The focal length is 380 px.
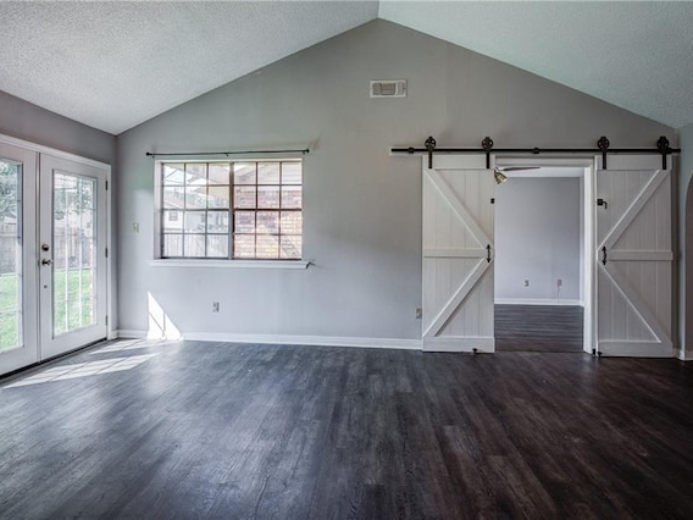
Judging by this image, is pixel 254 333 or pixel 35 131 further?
pixel 254 333

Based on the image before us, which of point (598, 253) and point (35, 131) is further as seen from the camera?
point (598, 253)

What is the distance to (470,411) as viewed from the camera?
282 centimetres

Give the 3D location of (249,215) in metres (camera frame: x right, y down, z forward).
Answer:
(-1.21, -0.55, 4.72)

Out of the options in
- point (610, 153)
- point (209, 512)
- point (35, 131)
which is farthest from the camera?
point (610, 153)

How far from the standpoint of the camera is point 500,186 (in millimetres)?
7989

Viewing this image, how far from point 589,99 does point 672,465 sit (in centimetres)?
372

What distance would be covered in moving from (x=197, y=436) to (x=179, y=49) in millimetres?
3466

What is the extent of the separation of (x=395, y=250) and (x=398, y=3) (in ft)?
8.58

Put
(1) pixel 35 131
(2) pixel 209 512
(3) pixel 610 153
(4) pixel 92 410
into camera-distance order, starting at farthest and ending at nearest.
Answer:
(3) pixel 610 153, (1) pixel 35 131, (4) pixel 92 410, (2) pixel 209 512

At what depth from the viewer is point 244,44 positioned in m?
4.00

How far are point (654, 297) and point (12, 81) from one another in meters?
6.62

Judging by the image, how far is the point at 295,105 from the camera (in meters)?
4.53

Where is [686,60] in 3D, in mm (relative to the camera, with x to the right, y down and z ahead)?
(2831, -1664, 3271)

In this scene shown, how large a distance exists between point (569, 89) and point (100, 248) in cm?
569

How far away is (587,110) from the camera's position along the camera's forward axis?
170 inches

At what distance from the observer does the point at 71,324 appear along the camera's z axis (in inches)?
162

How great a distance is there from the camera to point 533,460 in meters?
2.18

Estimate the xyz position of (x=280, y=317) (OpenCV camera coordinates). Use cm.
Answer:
(-81, 70, 461)

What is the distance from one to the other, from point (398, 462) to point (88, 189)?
14.4 ft

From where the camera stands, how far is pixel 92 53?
325 cm

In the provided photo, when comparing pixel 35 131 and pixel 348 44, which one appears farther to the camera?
pixel 348 44

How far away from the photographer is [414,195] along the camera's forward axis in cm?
444
